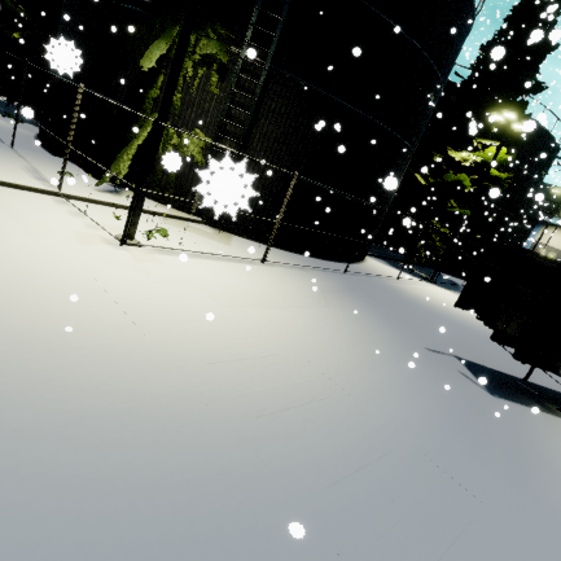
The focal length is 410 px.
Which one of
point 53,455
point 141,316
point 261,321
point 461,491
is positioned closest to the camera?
point 53,455

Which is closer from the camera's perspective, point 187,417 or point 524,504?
point 187,417

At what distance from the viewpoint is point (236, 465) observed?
4956 mm

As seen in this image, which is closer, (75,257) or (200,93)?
(75,257)

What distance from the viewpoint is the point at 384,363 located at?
391 inches

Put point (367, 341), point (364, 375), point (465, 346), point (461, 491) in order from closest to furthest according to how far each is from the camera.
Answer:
point (461, 491)
point (364, 375)
point (367, 341)
point (465, 346)

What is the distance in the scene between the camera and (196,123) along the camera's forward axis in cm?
1516

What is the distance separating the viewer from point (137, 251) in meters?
10.5

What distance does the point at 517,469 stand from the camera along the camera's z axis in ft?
24.4

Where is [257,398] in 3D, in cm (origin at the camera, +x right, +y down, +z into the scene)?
(-36, 188, 650)

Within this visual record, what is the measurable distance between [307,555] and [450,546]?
208 cm

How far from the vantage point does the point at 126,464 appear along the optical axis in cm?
441

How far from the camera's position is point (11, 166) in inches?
508

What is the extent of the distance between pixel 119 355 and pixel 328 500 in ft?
11.8

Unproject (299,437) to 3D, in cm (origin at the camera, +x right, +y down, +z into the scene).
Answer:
(29, 230, 595)

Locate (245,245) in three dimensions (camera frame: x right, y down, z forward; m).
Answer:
(-1.28, -1.27, 15.52)

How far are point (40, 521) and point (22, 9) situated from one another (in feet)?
91.5

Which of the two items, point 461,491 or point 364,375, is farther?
point 364,375

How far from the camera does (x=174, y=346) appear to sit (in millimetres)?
7047

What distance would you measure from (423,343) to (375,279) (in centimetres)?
669

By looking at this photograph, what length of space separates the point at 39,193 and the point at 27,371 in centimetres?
841

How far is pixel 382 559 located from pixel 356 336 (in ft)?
22.5

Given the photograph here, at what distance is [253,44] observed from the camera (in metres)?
14.1
